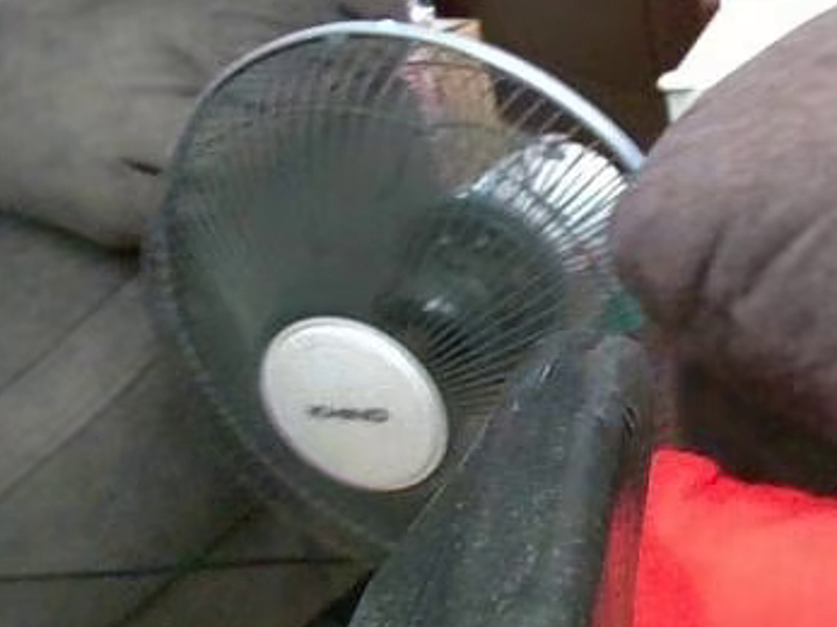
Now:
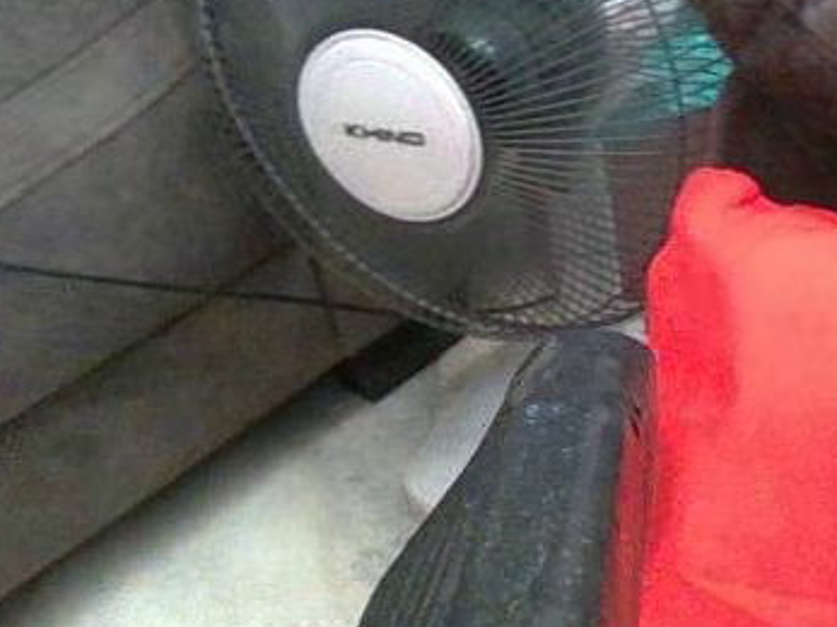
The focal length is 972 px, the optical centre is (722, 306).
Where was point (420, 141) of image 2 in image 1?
[385, 416]
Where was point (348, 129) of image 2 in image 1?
[313, 410]
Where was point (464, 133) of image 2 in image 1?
[427, 403]
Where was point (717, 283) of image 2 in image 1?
[675, 590]
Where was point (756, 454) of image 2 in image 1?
out of view
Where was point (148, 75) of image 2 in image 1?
[118, 364]
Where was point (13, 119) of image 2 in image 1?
out of view
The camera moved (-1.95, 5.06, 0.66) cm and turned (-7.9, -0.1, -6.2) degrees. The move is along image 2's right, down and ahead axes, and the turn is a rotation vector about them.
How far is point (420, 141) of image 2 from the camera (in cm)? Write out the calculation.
In image 1: (385, 416)
Lens distortion: small
With the camera's turn undone = (385, 416) rotated by (7.9, 0.1, 6.2) degrees = (385, 245)
Disparity in y = 245 - 141 = 104 px
Pixels from centre = 245 - 306 = -61 px
Depth = (focal length * move down - pixels from centre * move ahead) / disparity = (972 * 5.06 - (-61) * 0.66) / 104 = (4918.32 - (-40.26)) / 104 = 4958.58 / 104 = 47.7 cm
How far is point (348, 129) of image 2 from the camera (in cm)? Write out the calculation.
In image 1: (313, 410)
Lens distortion: small
With the camera's turn undone = (313, 410) rotated by (7.9, 0.1, 6.2) degrees = (314, 231)
Disparity in y = 231 - 129 = 102 px
Pixels from centre = 231 - 306 = -75 px
Depth = (focal length * move down - pixels from centre * move ahead) / disparity = (972 * 5.06 - (-75) * 0.66) / 102 = (4918.32 - (-49.5)) / 102 = 4967.82 / 102 = 48.7 cm
